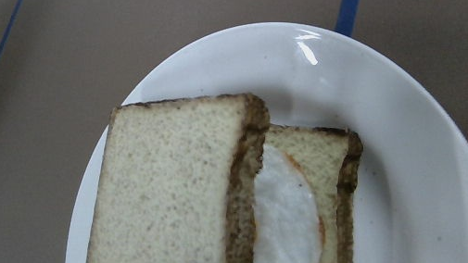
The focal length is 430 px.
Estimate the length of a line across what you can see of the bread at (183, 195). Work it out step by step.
True span ≈ 5.9 cm
Edge pixels: (99, 185), (252, 204)
Span in the image = √((252 - 99)² + (204 - 185)²) = 154 px
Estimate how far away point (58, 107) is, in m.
0.38
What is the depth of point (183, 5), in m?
0.33
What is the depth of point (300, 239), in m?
0.16
